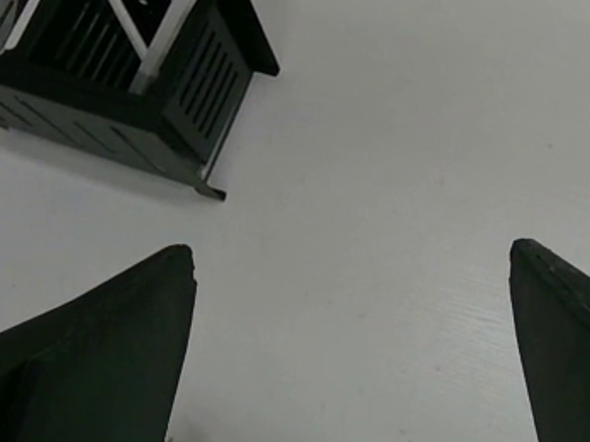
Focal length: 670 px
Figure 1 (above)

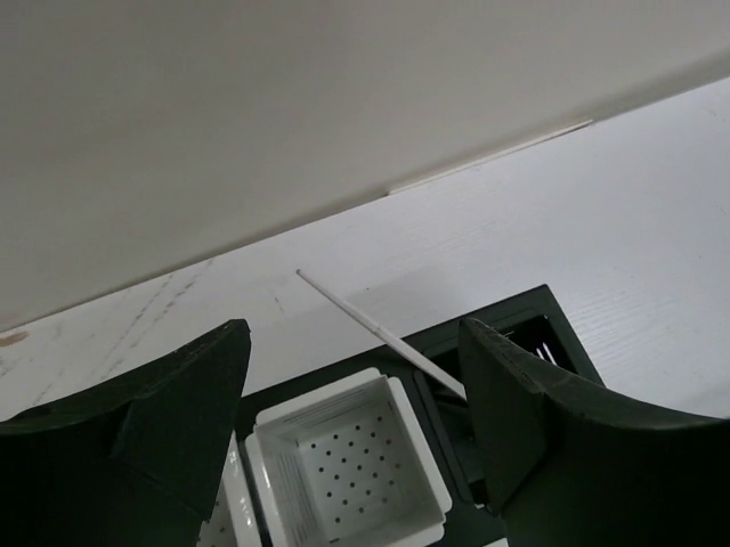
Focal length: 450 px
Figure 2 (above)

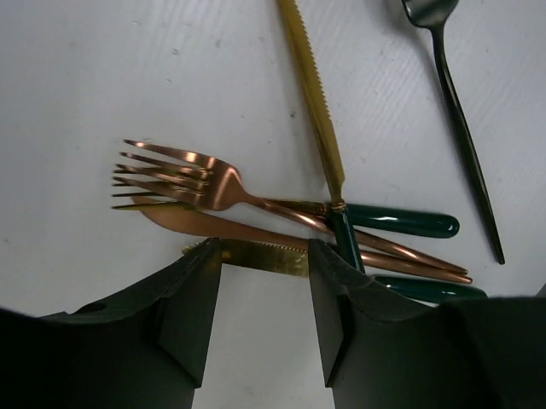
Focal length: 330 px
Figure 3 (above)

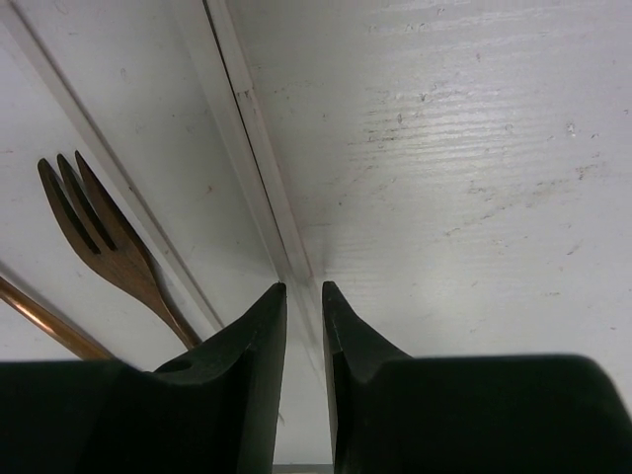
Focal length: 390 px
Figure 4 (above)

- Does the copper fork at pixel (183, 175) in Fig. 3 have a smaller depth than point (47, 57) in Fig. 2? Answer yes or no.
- Yes.
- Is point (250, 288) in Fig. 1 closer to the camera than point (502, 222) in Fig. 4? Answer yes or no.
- No.
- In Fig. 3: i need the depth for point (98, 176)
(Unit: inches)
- Roughly 7 in.
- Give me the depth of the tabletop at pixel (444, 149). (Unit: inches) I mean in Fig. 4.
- Roughly 5 in.
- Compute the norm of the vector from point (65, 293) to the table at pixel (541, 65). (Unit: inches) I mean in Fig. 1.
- Roughly 14 in.
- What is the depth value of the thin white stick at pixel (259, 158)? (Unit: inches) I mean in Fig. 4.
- Roughly 5 in.
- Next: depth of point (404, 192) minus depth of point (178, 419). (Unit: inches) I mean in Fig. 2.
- Roughly 13 in.
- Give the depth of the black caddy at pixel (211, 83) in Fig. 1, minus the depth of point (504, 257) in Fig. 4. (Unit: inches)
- 10 in.
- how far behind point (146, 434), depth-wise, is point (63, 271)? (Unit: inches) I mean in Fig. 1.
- Roughly 14 in.
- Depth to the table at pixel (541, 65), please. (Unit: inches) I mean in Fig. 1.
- Roughly 18 in.
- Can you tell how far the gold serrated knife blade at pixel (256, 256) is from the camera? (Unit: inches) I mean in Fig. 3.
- Roughly 8 in.
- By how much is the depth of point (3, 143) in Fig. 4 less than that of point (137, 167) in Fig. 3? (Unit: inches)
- 2 in.
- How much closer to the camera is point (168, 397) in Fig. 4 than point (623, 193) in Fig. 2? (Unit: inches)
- 15 in.
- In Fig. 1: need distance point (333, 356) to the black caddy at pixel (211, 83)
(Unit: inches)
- Roughly 7 in.
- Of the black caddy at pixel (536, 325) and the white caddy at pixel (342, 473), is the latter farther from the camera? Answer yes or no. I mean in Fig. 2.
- Yes.
